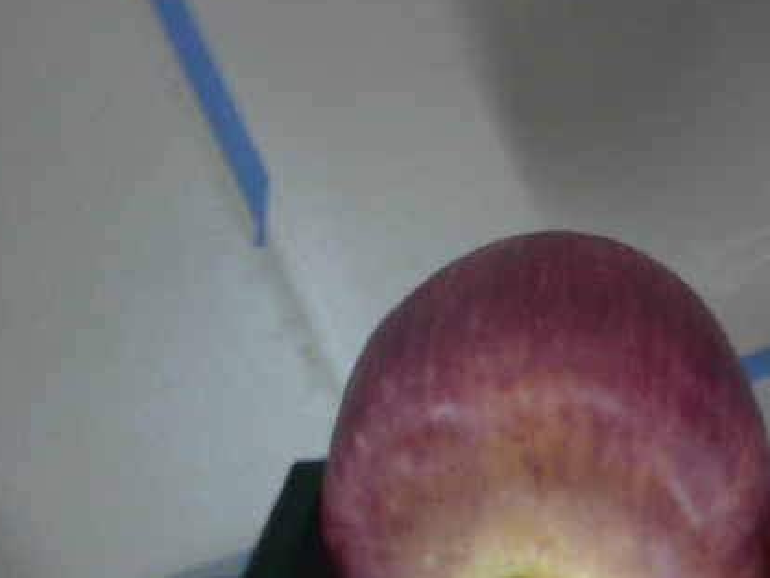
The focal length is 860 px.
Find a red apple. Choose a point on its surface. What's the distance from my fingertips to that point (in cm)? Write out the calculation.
Where the fingertips would meet: pixel (541, 490), depth ≈ 16.0 cm
Red apple: pixel (551, 457), depth ≈ 13.2 cm
Ahead = object depth − fingertip depth = 13.2 − 16.0 = -2.8 cm
Right of the fingertips ≈ -0.1 cm
Down from the fingertips ≈ -1.5 cm
Distance = √(ahead² + right² + down²) = √((-2.8)² + (-0.1)² + (-1.5)²) = 3.2 cm
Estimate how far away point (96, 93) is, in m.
0.26
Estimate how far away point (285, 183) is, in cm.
26.2
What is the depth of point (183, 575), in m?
0.29
